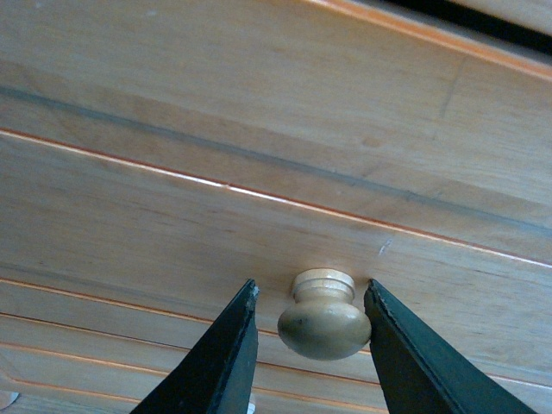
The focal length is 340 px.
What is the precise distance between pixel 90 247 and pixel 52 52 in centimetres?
5.9

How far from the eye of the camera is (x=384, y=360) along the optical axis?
3.31 inches

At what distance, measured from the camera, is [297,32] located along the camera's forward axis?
2.23 inches

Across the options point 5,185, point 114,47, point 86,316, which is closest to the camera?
point 114,47

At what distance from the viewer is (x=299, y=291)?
0.099 m

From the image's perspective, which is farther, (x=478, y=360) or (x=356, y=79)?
(x=478, y=360)

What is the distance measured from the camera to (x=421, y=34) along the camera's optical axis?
2.18 inches

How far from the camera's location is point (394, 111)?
65 mm

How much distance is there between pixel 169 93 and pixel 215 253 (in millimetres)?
49

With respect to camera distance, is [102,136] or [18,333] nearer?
[102,136]

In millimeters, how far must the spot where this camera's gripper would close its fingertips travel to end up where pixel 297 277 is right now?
4

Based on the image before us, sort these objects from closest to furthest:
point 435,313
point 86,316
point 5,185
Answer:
point 5,185 < point 435,313 < point 86,316

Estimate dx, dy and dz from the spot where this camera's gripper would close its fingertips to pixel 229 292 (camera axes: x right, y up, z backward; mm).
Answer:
(-23, -5, -14)

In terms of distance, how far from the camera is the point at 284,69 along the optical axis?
0.061 m

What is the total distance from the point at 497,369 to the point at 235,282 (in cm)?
11.3

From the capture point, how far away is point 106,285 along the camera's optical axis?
0.387 feet

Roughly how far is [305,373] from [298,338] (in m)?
0.085

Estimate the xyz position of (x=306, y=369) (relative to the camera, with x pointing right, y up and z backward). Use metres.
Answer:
(0.014, -0.073, -0.158)

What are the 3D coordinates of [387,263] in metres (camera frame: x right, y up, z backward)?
(0.031, -0.015, -0.097)

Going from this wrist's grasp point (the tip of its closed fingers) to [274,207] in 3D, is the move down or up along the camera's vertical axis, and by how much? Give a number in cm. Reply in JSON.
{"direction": "up", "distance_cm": 2.3}

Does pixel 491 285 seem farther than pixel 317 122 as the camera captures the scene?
Yes

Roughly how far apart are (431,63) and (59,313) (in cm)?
15.6

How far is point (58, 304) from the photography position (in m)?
0.133

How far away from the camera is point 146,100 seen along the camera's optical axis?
68mm

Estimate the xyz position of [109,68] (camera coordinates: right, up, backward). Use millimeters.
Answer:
(-31, 27, -64)

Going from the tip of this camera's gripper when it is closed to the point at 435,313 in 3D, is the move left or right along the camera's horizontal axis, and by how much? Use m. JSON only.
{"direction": "right", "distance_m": 0.045}

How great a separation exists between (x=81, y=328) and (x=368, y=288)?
0.126 m
